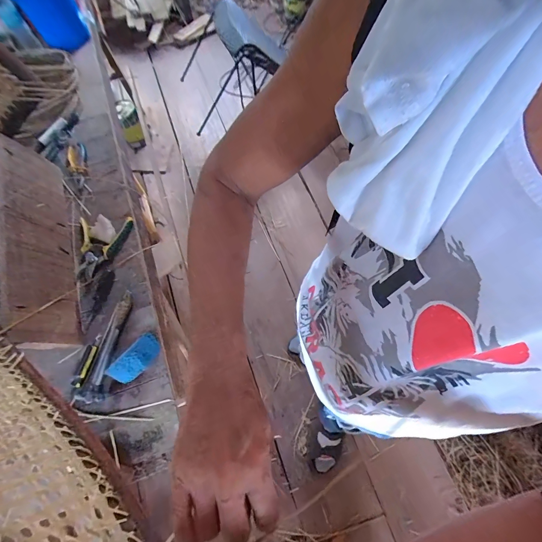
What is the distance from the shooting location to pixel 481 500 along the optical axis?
1.083 metres

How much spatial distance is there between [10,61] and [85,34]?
0.801 meters

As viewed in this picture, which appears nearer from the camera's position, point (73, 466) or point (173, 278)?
point (73, 466)

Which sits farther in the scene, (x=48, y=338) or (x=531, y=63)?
(x=48, y=338)

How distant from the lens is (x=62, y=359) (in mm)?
630

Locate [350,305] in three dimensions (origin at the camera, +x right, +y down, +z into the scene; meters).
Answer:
(0.085, 0.037, 0.310)

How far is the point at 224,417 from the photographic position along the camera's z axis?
0.799 ft

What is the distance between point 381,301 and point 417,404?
13.9 cm

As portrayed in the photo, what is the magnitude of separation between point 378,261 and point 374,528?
125.8 centimetres

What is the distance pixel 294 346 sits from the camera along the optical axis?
4.256ft

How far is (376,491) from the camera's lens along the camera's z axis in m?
1.128

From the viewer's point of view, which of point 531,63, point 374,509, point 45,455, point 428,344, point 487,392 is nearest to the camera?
point 531,63

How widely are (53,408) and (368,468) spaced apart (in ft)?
3.922

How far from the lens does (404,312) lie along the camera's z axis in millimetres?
244

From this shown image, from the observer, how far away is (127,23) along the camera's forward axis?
1.773 metres

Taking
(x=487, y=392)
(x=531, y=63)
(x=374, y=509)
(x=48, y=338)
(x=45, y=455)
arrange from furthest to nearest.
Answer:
(x=374, y=509) > (x=48, y=338) > (x=45, y=455) > (x=487, y=392) > (x=531, y=63)

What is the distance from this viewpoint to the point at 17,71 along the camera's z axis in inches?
27.37

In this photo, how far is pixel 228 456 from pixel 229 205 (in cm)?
26.0

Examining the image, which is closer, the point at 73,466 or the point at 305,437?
the point at 73,466

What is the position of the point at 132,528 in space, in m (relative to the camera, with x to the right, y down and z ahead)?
(-0.153, 0.285, 0.321)

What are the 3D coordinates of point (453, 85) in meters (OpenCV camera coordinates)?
(0.090, -0.092, 0.144)

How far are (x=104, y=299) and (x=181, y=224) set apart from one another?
1.088m

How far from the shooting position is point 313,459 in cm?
111.1
